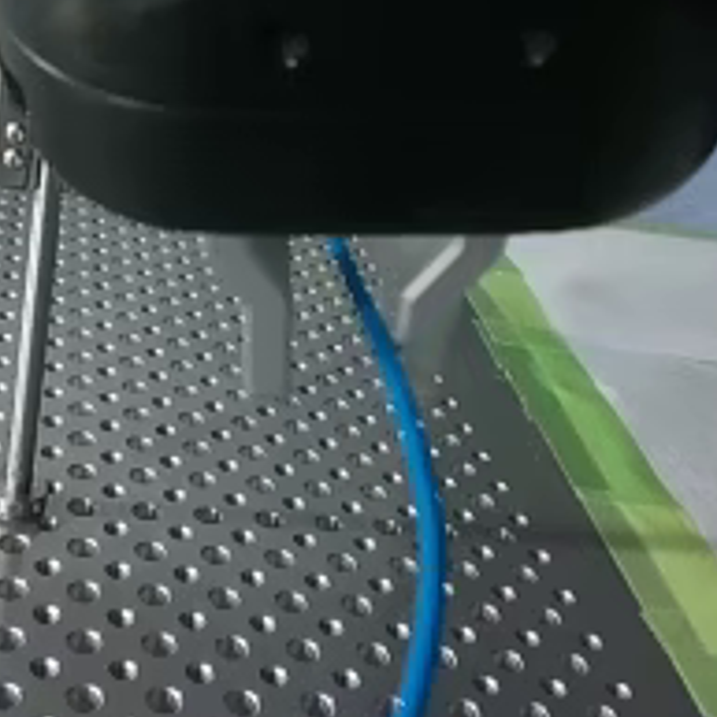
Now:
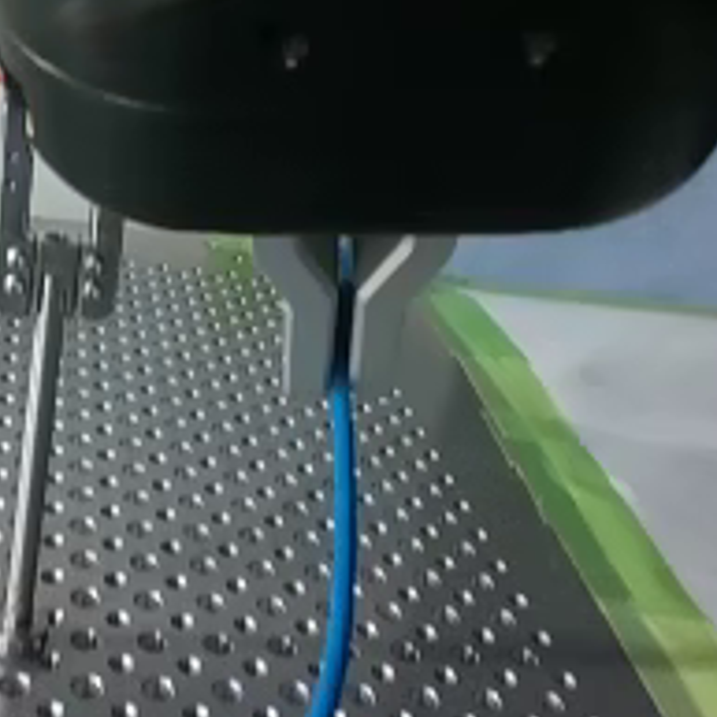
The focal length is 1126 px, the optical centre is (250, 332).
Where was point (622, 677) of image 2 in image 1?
[595, 556]
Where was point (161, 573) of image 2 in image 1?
[156, 453]
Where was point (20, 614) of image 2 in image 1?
[20, 481]
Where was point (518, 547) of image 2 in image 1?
[501, 441]
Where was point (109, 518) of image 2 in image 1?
[107, 403]
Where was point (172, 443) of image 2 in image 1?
[169, 339]
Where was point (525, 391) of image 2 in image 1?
[518, 302]
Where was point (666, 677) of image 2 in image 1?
[638, 557]
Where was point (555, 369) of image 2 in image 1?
[548, 283]
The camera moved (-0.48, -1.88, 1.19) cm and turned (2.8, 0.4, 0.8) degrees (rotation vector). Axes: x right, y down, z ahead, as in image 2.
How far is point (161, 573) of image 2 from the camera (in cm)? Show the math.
Same point in image 1: (156, 453)
Lens distortion: small
Without the rotation = (156, 453) rotated by (-2.8, -0.4, -0.8) degrees = (150, 510)
Shift in y = 510 - 573 = -63 px
Pixels from centre = 510 - 332 = 178 px
Depth = (focal length * move down - pixels from centre * move ahead) / shift = (1126 * (-1.88) - 178 * 1.19) / (-63) = (-2116.88 - 211.82) / (-63) = -2328.7 / (-63) = 37.0 cm
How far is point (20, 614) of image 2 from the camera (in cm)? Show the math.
Same point in image 1: (20, 481)
Lens distortion: small
Without the rotation = (20, 481) rotated by (-2.8, -0.4, -0.8) degrees = (12, 541)
Shift in y = 541 - 614 = -73 px
Pixels from centre = 541 - 332 = 209 px
Depth = (focal length * move down - pixels from centre * move ahead) / shift = (1126 * (-1.88) - 209 * 1.19) / (-73) = (-2116.88 - 248.71) / (-73) = -2365.59 / (-73) = 32.4 cm
